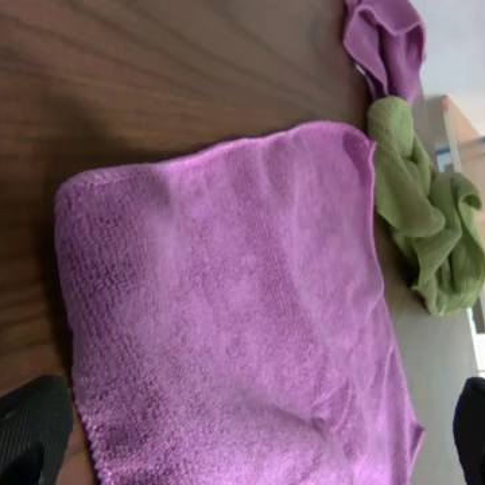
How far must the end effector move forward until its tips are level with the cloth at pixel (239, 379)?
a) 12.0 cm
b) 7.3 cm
b) 7.3 cm

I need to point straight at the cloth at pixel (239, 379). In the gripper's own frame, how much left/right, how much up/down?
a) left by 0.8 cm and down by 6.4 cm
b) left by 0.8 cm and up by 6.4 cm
a) left by 0.8 cm and down by 6.4 cm

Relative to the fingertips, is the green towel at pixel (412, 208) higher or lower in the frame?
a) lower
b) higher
b) higher

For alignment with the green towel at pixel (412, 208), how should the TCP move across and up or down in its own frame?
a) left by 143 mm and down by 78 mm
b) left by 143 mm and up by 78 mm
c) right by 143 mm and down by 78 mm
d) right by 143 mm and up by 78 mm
c) right by 143 mm and down by 78 mm

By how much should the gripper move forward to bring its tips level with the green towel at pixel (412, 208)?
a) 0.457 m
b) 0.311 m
b) 0.311 m

